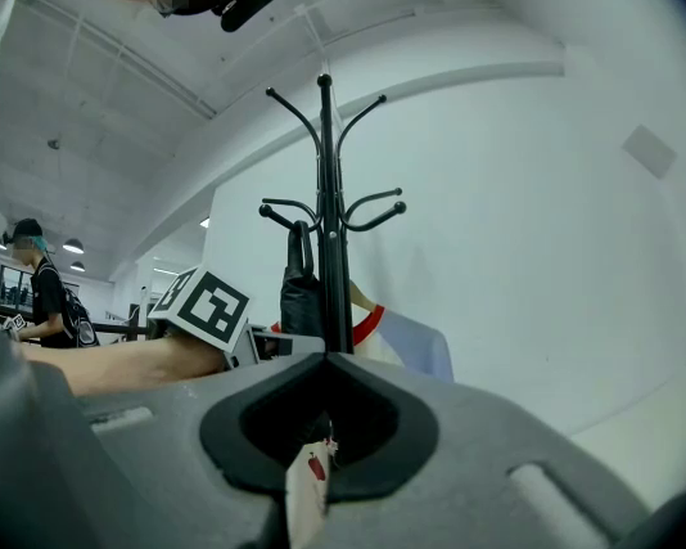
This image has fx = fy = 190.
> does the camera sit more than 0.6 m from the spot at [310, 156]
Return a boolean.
true
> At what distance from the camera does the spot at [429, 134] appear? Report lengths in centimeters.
about 64.3 cm
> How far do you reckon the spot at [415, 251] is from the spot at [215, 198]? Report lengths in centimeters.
about 148.9 cm
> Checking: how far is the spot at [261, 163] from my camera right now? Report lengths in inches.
about 42.4 in
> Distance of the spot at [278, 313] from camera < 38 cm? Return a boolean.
false
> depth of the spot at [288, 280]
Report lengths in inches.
about 11.5 in
